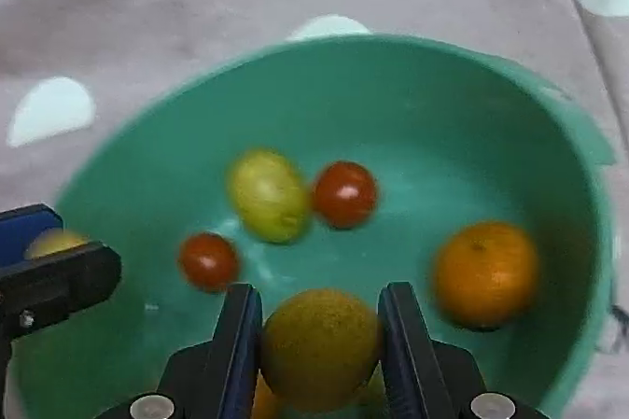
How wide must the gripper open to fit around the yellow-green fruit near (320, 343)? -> 2.3 cm
